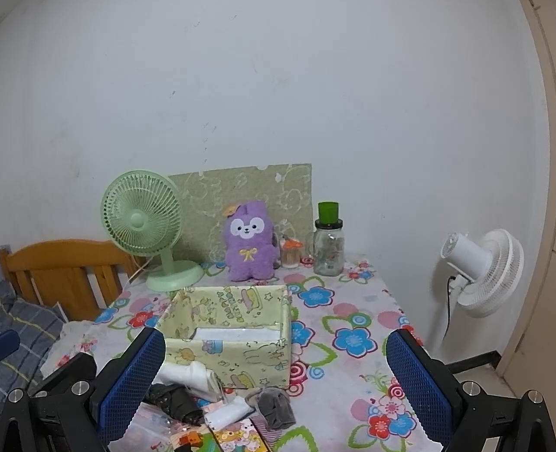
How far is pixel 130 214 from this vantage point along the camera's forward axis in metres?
0.55

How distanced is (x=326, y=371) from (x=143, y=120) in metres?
0.83

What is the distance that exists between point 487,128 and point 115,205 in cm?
119.0

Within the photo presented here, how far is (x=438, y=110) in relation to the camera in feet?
2.29

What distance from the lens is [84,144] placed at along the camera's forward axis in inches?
28.53

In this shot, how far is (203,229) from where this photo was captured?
0.81 metres

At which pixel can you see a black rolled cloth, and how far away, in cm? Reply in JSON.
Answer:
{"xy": [174, 401], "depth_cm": 26.4}

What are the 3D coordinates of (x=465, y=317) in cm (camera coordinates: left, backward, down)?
(-82.0, -90.1, 37.2)

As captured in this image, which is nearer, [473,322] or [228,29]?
[228,29]

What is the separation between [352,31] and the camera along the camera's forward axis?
63.8 centimetres

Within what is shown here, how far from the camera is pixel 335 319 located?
50.3cm

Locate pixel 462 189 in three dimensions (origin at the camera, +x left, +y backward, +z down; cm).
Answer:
(-63.8, -76.1, -14.3)

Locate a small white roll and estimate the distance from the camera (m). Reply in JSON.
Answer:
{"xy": [230, 412], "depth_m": 0.277}

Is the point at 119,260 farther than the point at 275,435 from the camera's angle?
Yes

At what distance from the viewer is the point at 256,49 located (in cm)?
66.3

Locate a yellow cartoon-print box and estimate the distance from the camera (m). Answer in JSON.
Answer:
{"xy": [233, 354], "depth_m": 0.317}

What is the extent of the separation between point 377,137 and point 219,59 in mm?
521

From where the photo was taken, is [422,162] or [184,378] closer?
[184,378]

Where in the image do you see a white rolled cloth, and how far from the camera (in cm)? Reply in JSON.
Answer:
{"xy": [188, 375], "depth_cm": 29.2}

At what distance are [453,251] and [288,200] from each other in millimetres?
514

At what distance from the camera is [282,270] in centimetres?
74.2
